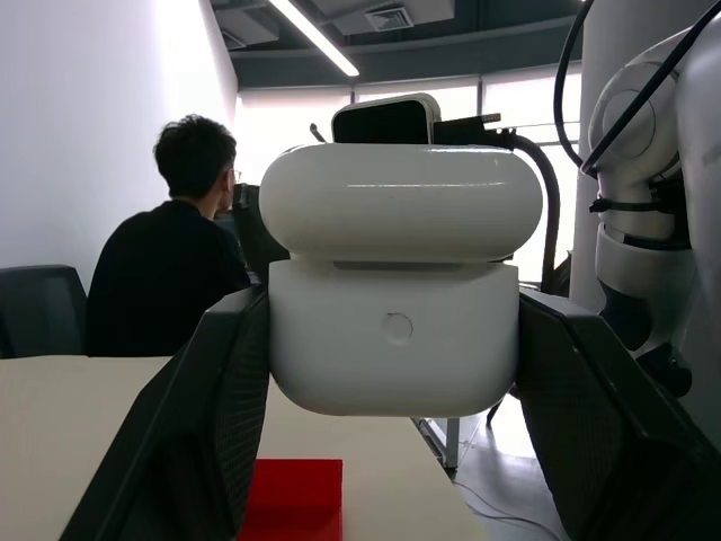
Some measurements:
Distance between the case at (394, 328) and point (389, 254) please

1.5 centimetres.

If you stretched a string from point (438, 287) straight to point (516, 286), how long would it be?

1.6 centimetres.

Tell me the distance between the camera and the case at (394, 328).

8.6 centimetres.

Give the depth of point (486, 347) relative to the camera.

8.5 centimetres.

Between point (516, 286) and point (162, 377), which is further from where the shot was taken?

Point (516, 286).

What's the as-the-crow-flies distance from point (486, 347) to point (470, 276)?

1.4 centimetres.

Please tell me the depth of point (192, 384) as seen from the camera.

6.3 centimetres.

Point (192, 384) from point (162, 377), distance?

0.7 centimetres.

